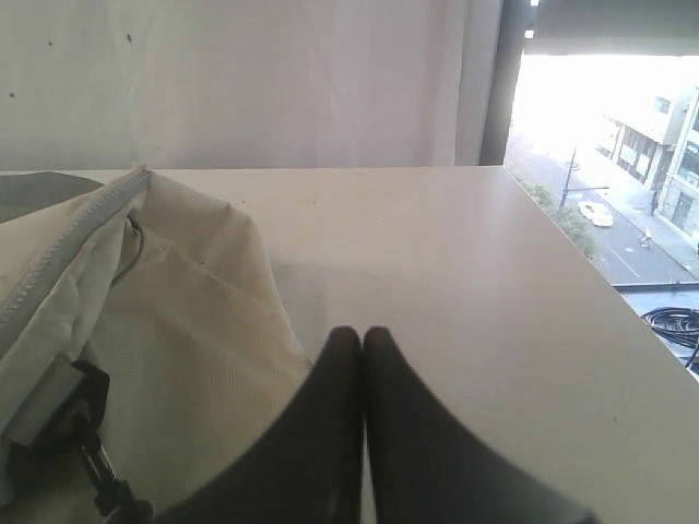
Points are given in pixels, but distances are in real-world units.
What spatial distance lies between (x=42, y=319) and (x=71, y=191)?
1.033ft

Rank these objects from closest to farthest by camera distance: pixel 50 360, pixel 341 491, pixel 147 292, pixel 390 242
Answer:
pixel 341 491, pixel 50 360, pixel 147 292, pixel 390 242

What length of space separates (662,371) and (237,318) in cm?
30.9

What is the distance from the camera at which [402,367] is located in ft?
0.32

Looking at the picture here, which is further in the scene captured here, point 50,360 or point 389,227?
point 389,227

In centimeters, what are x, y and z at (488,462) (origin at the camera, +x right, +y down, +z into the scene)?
(1.8, 2.8, 6.9)

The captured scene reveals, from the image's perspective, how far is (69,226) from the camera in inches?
10.78

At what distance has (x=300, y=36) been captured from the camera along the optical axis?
739mm

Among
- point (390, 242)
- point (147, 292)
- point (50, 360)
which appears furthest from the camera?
point (390, 242)

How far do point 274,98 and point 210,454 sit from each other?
56.8cm

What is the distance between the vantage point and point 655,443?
33.4 centimetres

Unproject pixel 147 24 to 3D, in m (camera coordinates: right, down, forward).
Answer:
(-0.264, -0.282, 0.717)

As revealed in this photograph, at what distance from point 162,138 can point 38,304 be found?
57.8 cm

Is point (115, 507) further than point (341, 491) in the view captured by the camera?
Yes

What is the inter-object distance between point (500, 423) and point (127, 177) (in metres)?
0.27

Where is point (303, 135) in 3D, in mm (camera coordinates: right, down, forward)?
(-67, -154, 806)

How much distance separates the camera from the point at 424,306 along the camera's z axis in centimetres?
46.0

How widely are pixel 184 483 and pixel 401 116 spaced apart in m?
0.62

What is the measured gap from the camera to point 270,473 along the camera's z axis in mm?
68

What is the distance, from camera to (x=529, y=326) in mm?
437

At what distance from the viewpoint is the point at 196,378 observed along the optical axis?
0.34 m

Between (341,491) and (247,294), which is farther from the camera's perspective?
(247,294)

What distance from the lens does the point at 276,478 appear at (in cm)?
6.6
